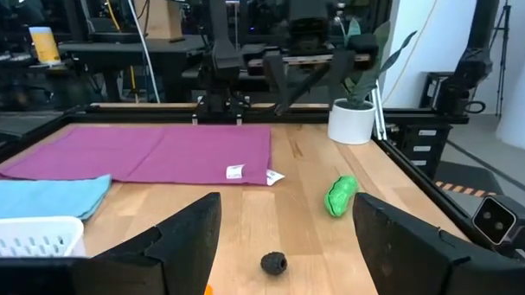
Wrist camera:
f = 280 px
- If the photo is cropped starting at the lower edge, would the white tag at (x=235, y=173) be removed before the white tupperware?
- no
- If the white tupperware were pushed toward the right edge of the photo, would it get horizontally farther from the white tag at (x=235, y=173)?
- no
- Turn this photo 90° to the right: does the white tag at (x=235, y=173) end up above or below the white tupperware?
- below
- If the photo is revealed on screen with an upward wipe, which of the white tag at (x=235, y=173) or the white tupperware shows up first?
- the white tupperware
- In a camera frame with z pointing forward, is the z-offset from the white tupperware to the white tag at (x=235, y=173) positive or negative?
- positive
